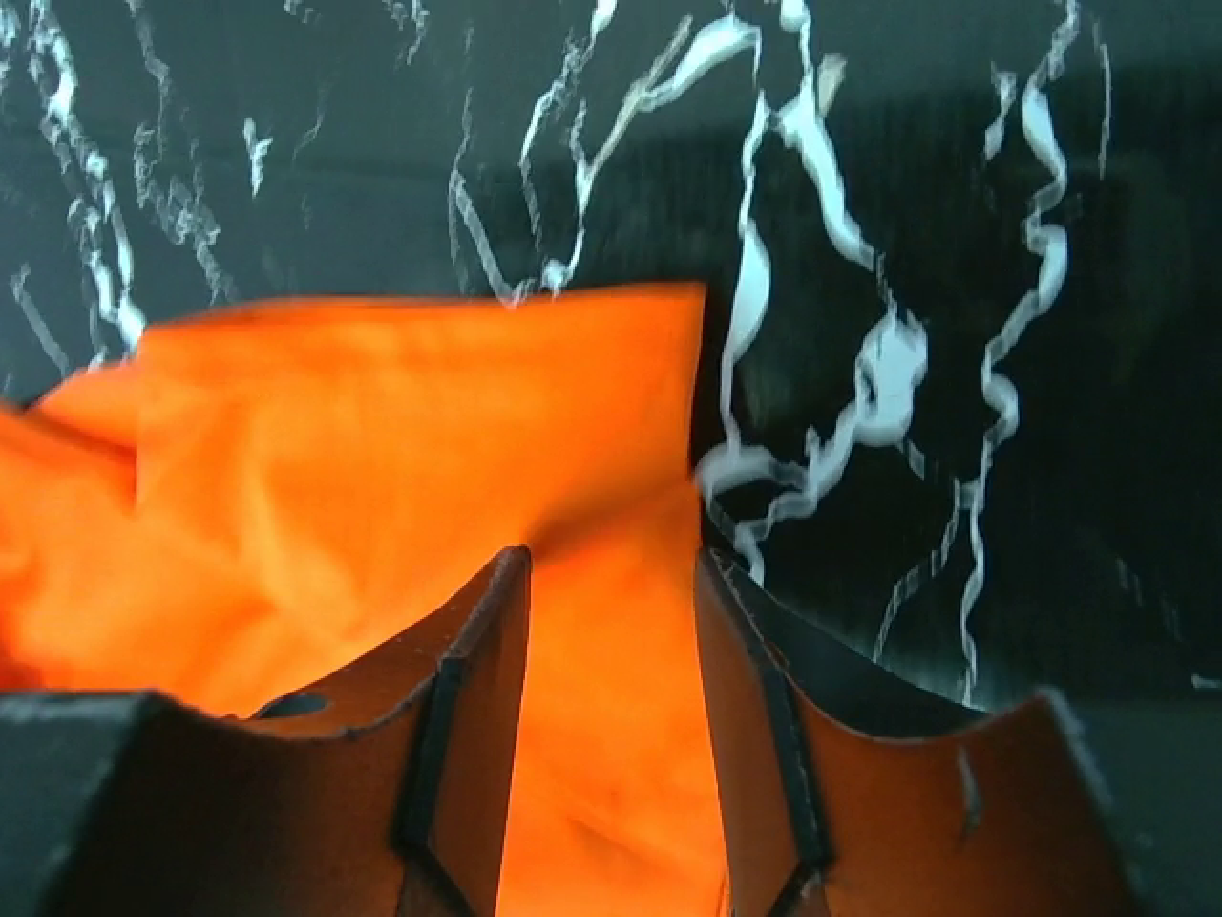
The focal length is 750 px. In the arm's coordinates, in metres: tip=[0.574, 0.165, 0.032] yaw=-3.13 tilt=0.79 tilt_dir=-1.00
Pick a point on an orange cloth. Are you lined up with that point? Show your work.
Orange cloth: at (235, 507)
Where the gripper would land if lowered straight down: (631, 550)
Offset right in the image ≈ -0.109 m
Offset up in the image ≈ -0.001 m
Image right, in the arm's axes = (cos(yaw), sin(yaw)) = (cos(-3.13), sin(-3.13)) = (-1.000, -0.012)
Image up, in the arm's axes = (-sin(yaw), cos(yaw)) = (0.012, -1.000)
Move = offset right × image right + offset up × image up = -0.109 × (-1.000, -0.012) + (-0.001) × (0.012, -1.000) = (0.109, 0.002) m
Goal = tip + move = (0.574, 0.165) + (0.109, 0.002) = (0.683, 0.167) m
Distance to move = √(0.109² + 0.002²) = 0.109 m
Lined up (within 0.02 m)? 0.109 ≥ 0.02, so no
